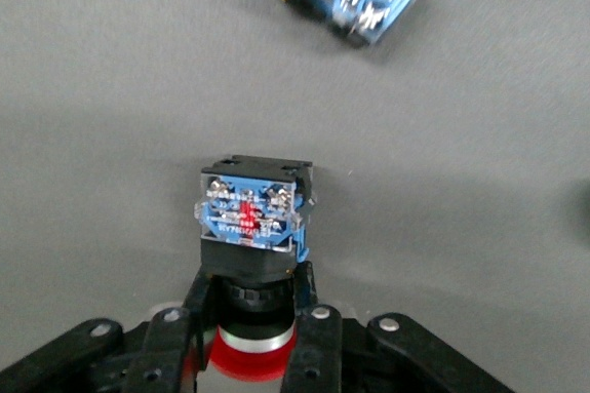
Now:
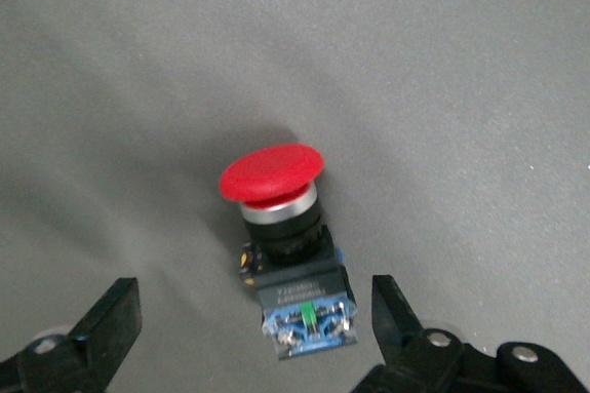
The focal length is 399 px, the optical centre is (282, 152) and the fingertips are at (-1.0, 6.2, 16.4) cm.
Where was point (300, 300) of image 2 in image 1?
out of view
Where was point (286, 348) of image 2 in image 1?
[375, 26]
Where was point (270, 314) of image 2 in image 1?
out of view
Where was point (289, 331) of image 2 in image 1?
[367, 5]
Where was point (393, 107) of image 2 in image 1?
out of view
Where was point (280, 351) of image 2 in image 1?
[371, 35]
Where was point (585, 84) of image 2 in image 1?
out of view
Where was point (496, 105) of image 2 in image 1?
out of view
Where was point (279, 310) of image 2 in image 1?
out of view
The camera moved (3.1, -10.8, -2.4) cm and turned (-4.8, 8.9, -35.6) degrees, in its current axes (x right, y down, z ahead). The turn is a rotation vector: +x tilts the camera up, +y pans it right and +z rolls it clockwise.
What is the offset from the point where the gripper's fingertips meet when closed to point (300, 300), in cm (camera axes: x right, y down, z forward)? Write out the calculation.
Same point in image 1: out of view, so can't triangulate
Estimated depth ≈ 14.8 cm
Right of the camera = (x − centre x) × depth / focal length = (300 − 282) × 14.8 / 399 = 0.7 cm
Down from the camera = (y − centre y) × depth / focal length = (300 − 152) × 14.8 / 399 = 5.5 cm
From the fingertips = (right, down, depth) − fingertips = (0.7, 5.5, 14.8) − (-1.0, 6.2, 16.4) = (1.7, -0.7, -1.6) cm
Between the fingers? yes
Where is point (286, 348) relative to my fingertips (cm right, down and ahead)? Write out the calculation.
Same point in image 1: (375, 26)
Lens distortion: small
Without the rotation = (375, 26) rotated by (4.8, -8.9, 35.6) degrees = (381, 55)
Shift in y = 55 − 348 = -293 px
Pixels from centre = 55 − 152 = -97 px
Depth = (focal length × move down − pixels from centre × move ahead) / shift = (399 × (-10.8) − (-97) × (-2.4)) / (-293) = (-4309.2 − 232.8) / (-293) = -4542 / (-293) = 15.5 cm
Right of the camera = (x − centre x) × depth / focal length = (286 − 282) × 15.5 / 399 = 0.2 cm
Down from the camera = (y − centre y) × depth / focal length = (348 − 152) × 15.5 / 399 = 7.6 cm
From the fingertips = (right, down, depth) − fingertips = (0.2, 7.6, 15.5) − (-1.0, 6.2, 16.4) = (1.2, 1.4, -0.9) cm
Between the fingers? maybe
